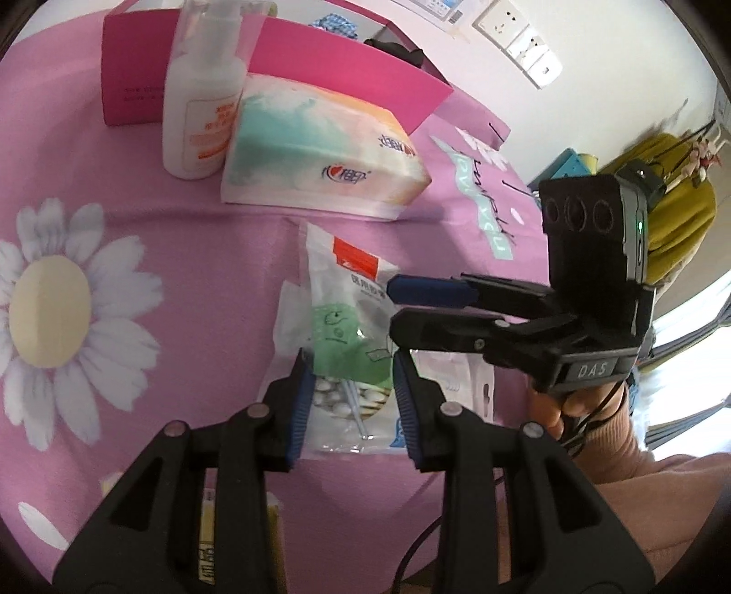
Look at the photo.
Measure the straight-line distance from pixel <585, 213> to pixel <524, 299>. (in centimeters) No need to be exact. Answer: 7
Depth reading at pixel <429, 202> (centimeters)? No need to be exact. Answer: 25
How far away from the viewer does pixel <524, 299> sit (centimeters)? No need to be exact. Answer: 16
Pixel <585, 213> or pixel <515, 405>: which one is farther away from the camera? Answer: pixel <515, 405>
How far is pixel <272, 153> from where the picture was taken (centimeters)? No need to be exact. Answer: 12
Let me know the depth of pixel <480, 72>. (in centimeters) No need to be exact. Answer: 36
